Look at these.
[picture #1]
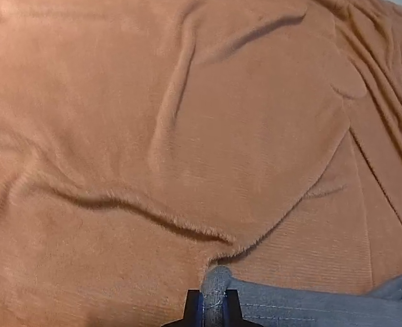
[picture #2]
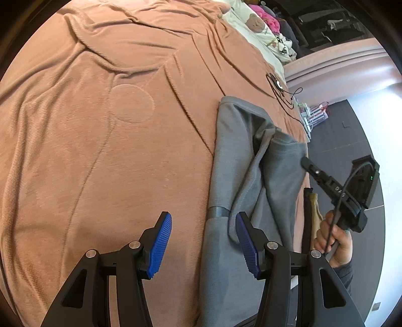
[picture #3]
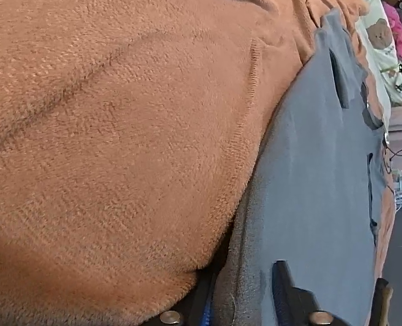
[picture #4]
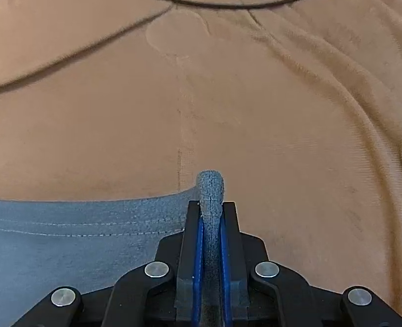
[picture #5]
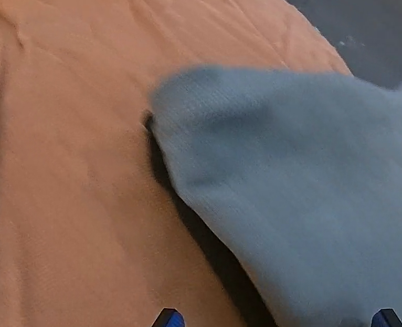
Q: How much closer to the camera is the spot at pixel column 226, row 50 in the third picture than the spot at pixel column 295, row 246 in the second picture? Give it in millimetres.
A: 251
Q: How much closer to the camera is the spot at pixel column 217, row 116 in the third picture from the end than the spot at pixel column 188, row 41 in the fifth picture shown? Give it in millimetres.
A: 100
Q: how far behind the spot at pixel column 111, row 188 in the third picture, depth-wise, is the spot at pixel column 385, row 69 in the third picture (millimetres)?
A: 1233
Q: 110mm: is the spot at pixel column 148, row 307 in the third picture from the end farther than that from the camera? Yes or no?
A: no
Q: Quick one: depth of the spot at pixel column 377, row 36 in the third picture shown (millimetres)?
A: 1210
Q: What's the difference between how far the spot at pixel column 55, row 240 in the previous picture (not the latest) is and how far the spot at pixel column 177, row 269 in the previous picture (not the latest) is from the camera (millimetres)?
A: 68
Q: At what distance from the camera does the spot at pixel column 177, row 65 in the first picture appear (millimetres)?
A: 197
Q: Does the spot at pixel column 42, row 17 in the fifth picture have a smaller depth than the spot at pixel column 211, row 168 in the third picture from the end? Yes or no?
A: no
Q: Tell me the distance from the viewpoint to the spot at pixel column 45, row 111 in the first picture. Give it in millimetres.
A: 150
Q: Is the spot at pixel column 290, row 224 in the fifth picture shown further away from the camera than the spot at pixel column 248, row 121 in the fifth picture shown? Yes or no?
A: no
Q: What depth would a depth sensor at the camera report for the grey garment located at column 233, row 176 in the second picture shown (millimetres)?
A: 190
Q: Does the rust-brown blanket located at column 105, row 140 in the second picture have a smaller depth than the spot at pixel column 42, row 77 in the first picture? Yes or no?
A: yes
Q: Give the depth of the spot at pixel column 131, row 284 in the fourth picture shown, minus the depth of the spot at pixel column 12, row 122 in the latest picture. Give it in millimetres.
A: -86
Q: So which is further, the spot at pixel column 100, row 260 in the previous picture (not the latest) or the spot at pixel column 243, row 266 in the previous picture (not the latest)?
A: spot at pixel column 100, row 260 in the previous picture (not the latest)
